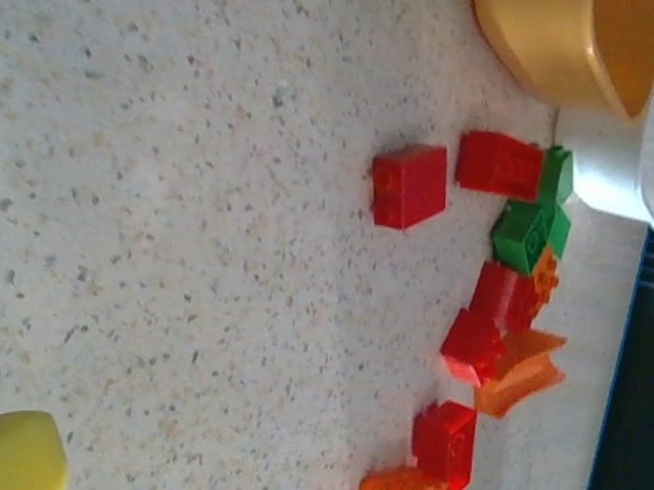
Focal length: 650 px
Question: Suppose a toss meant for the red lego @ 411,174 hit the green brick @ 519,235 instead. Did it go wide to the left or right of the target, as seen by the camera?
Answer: Right.

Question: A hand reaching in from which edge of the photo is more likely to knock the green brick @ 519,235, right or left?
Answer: Right.

